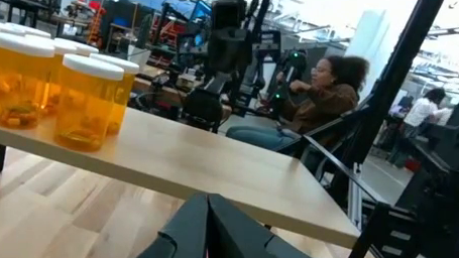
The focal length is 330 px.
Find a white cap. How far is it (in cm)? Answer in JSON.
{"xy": [84, 65], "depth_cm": 23.2}
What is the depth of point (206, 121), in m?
0.75
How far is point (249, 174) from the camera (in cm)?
31.4
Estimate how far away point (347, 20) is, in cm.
388.1
